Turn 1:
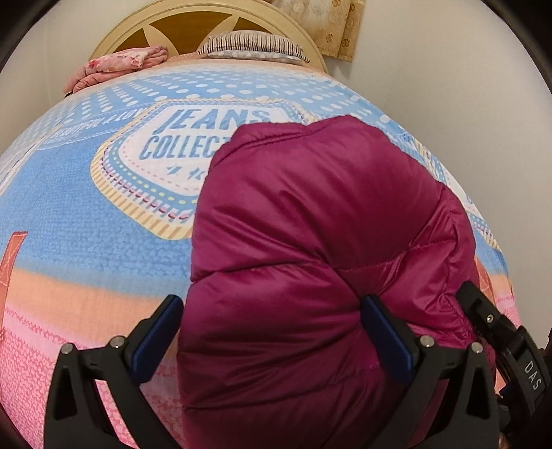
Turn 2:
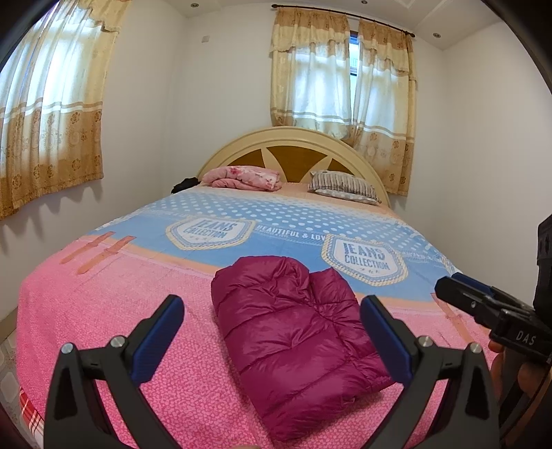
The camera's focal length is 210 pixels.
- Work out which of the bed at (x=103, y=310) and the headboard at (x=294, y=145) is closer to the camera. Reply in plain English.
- Looking at the bed at (x=103, y=310) and the headboard at (x=294, y=145), what sits nearer the lens is the bed.
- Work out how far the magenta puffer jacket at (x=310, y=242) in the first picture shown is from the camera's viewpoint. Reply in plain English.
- The magenta puffer jacket at (x=310, y=242) in the first picture shown appears at a camera distance of 10.6cm.
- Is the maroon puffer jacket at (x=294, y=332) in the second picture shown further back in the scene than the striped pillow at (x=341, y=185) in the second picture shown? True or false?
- False.
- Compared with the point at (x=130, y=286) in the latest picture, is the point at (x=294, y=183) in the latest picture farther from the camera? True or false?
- True.
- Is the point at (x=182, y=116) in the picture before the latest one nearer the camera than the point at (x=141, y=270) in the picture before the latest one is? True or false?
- False.
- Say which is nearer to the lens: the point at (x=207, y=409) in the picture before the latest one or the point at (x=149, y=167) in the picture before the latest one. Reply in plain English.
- Of the point at (x=207, y=409) in the picture before the latest one and the point at (x=149, y=167) in the picture before the latest one, nearest the camera position is the point at (x=207, y=409) in the picture before the latest one.
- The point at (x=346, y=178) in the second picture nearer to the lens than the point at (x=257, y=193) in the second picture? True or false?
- False.
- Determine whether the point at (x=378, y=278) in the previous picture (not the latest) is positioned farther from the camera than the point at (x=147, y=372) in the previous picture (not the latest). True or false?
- True.
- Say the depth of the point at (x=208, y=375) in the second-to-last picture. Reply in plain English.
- Measured from the camera, the point at (x=208, y=375) in the second-to-last picture is 8.2cm away.
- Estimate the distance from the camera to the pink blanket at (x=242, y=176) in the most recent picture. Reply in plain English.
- Along the camera's viewing axis, the pink blanket at (x=242, y=176) in the most recent picture is 145.2cm out.
